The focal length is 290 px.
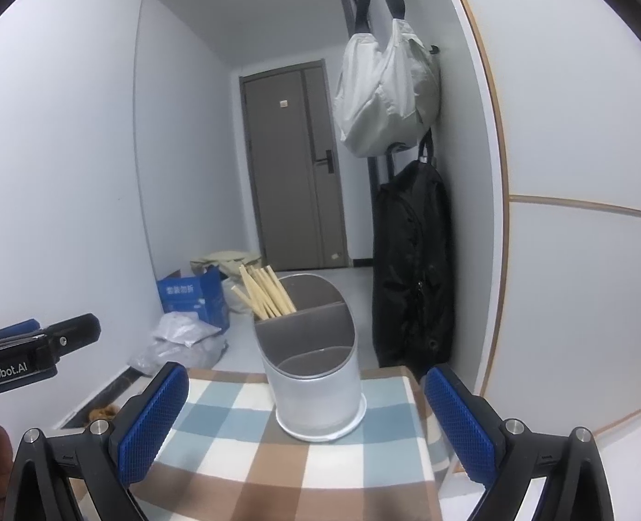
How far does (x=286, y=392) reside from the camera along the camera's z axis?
0.898 ft

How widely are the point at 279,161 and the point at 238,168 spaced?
396 millimetres

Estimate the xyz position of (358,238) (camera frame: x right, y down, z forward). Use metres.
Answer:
(0.353, -0.209, 2.626)

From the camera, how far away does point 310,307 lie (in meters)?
0.347

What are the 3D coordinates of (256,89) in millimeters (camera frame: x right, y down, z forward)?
(-606, -1701, 2398)

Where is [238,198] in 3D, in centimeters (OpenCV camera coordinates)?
(-75.3, -58.0, 251.2)

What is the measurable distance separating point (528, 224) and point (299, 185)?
7.900 ft

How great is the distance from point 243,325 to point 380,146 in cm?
140.9

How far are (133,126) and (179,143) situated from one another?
0.456 m

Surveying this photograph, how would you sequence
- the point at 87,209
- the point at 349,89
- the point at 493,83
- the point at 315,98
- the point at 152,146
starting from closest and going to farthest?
the point at 493,83 → the point at 349,89 → the point at 87,209 → the point at 152,146 → the point at 315,98

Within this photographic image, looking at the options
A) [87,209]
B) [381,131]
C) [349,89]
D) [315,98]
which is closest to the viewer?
[381,131]

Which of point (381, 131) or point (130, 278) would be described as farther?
point (130, 278)

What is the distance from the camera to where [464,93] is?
1.110 feet

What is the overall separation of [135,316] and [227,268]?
63.3cm

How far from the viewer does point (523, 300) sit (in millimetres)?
343

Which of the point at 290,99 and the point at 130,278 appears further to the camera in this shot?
the point at 290,99

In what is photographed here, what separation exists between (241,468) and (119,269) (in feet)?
4.018

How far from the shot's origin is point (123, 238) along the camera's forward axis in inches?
44.78

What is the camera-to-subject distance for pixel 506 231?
0.327 m

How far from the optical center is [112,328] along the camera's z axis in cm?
100.6

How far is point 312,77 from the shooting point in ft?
7.542

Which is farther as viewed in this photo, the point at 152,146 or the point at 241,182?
the point at 241,182

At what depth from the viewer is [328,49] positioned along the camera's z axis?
2.195m
